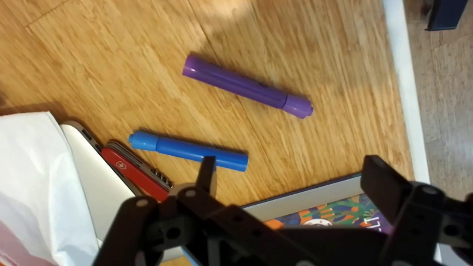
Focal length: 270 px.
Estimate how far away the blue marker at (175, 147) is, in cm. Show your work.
True span ≈ 12.4 cm
Edge pixels: (129, 137), (247, 163)
Span in pixels = √((247 - 129)² + (163 - 137)²) = 121 px
Depth = focal length · true span / span in pixels = 270 · 12.4 / 121 = 27.7 cm
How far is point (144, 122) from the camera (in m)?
0.278
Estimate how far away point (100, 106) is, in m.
0.270
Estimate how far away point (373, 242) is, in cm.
8.8
